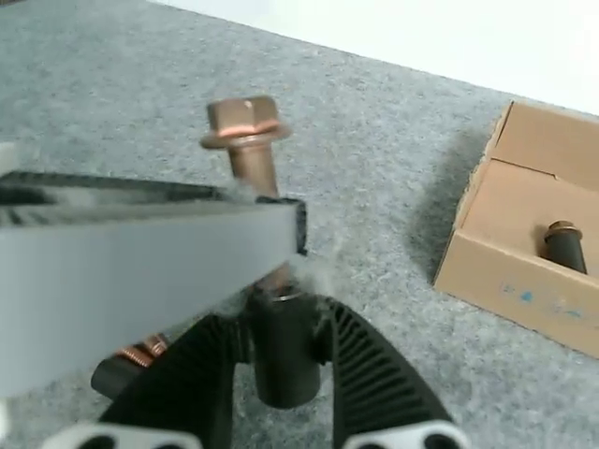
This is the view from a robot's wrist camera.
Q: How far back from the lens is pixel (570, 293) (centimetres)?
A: Roughly 20.4 cm.
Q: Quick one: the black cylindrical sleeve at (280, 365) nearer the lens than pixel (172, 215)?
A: No.
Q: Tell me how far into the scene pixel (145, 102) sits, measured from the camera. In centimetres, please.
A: Roughly 39.5 cm.
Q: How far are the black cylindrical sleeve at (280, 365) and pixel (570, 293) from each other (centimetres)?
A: Roughly 16.3 cm.
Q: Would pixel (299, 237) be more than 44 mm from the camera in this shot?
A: Yes.
